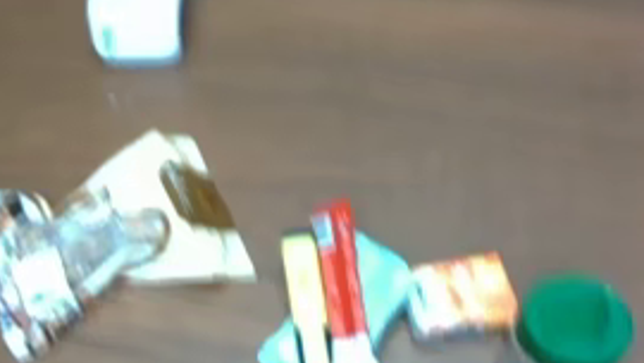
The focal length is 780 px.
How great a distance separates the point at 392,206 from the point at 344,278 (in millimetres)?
109

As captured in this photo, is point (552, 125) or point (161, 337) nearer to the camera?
point (161, 337)

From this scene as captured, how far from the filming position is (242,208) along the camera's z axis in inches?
26.44

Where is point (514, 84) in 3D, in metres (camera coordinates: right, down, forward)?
(0.171, -0.088, 0.758)

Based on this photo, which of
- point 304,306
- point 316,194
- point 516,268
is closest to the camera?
point 304,306

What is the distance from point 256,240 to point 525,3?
1.252 feet

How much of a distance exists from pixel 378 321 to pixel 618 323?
15.2 centimetres

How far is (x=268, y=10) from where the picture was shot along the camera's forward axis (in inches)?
32.57

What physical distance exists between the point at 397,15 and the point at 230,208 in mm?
286

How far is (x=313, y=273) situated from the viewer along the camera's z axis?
1.943 feet

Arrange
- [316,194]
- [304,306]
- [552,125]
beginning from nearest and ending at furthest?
[304,306]
[316,194]
[552,125]

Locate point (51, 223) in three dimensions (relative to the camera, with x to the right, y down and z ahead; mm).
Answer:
(-228, 35, 625)

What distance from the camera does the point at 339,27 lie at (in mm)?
809

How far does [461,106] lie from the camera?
2.442ft

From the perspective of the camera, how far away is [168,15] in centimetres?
73.8

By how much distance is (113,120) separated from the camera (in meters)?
0.73

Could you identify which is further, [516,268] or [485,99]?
[485,99]

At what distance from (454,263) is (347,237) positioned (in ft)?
0.27

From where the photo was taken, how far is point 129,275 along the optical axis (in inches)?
24.77

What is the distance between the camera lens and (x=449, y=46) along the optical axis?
2.592ft

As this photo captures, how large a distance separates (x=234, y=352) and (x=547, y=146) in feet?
1.07

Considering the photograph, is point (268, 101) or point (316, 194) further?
point (268, 101)

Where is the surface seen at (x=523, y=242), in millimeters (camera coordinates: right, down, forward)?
(155, 49, 654)
